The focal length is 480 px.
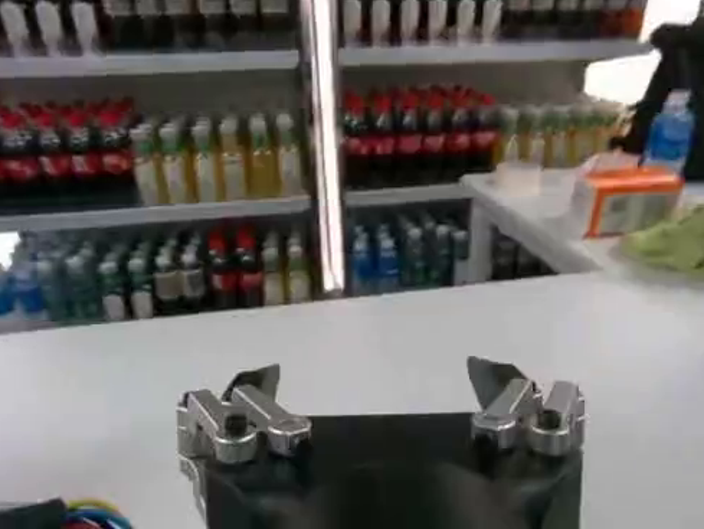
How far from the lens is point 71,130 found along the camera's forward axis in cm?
118.0

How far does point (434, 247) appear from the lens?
1.393 meters

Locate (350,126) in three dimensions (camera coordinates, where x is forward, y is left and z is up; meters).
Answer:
(1.256, 0.002, 0.361)

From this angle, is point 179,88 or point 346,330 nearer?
point 346,330

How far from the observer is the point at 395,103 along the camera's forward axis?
1297 mm

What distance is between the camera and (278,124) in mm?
1234

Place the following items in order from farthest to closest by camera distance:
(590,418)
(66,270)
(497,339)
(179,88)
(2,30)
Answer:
(179,88) → (66,270) → (2,30) → (497,339) → (590,418)

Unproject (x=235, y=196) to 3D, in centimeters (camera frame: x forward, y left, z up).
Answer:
(127.0, 30.6, 17.8)

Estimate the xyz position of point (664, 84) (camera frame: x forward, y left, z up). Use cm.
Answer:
(106.8, -71.7, 41.2)

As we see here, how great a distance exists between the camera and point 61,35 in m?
1.116

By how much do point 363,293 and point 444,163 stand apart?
433 mm

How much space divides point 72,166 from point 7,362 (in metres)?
0.857

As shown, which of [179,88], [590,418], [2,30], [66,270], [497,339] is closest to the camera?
[590,418]

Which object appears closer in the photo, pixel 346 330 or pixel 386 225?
pixel 346 330

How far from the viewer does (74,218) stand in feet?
3.951

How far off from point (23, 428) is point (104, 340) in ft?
0.436

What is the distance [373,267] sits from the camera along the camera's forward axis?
1.385m

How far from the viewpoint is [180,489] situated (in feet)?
1.085

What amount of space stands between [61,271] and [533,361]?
1.254 m

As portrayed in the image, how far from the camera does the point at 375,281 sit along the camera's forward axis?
1391 millimetres

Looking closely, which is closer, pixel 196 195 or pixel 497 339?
pixel 497 339

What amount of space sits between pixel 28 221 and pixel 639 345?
1.321 m

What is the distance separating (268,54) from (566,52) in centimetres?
78.9
